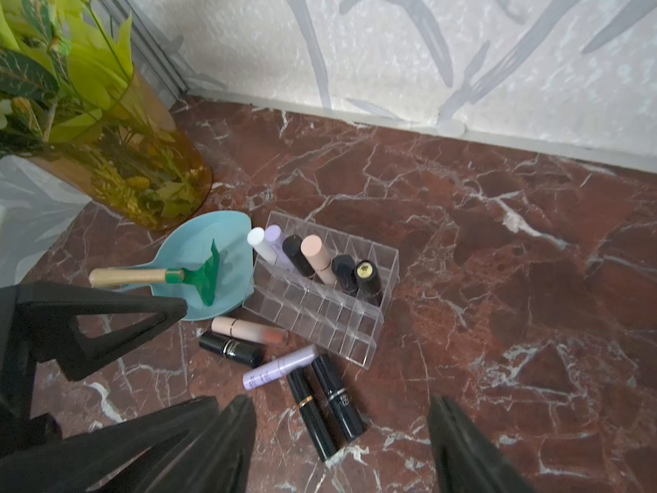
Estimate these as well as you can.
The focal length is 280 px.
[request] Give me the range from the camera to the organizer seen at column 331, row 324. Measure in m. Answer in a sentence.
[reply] The z-distance from the camera to the organizer seen at column 331, row 324 is 0.305 m.
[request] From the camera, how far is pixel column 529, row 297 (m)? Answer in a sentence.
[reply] The range from the camera to pixel column 529, row 297 is 0.270 m.
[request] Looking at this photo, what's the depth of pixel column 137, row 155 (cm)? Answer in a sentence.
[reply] In this image, the depth of pixel column 137, row 155 is roughly 38.2 cm.
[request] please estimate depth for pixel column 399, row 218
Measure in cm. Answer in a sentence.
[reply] The estimated depth of pixel column 399, row 218 from the camera is 34.7 cm.
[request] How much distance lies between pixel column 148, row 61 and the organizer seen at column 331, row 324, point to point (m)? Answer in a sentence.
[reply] Pixel column 148, row 61 and the organizer seen at column 331, row 324 sit about 0.641 m from each other.
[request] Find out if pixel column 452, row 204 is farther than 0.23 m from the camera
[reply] yes
